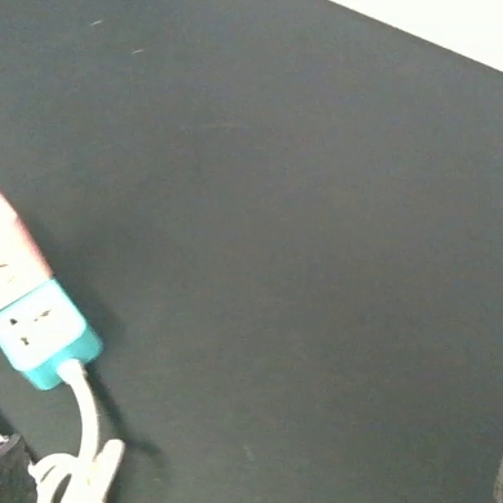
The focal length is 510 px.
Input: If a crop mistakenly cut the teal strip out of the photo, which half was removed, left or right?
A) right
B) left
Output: B)
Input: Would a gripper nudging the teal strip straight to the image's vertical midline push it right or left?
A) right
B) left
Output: A)
